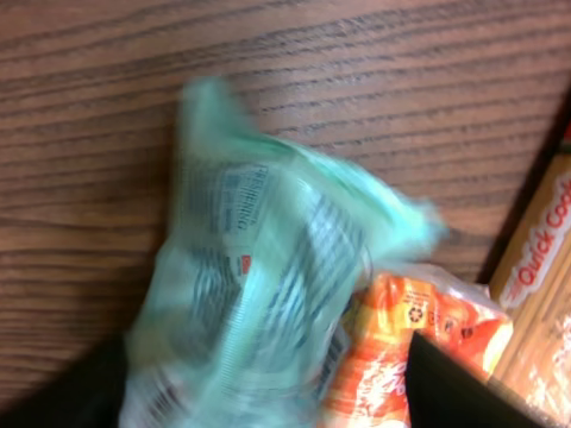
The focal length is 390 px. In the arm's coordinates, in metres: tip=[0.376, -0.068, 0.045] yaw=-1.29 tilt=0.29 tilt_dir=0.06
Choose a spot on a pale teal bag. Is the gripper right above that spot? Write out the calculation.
Pale teal bag: at (287, 219)
Spot straight below the gripper: (253, 321)
Error right in the image ≈ 0.009 m
Error up in the image ≈ 0.030 m
Image right, in the arm's axes = (cos(yaw), sin(yaw)) = (cos(-1.29), sin(-1.29)) = (0.277, -0.961)
Image up, in the arm's axes = (-sin(yaw), cos(yaw)) = (0.961, 0.277)
Move = error right × image right + error up × image up = 0.009 × (0.277, -0.961) + 0.030 × (0.961, 0.277) = (0.031, 0.000) m
Target = tip + move = (0.376, -0.068) + (0.031, 0.000) = (0.407, -0.068) m
Distance to move = √(0.031² + 0.000²) = 0.031 m
Lined up (within 0.02 m)? 0.031 ≥ 0.02, so no
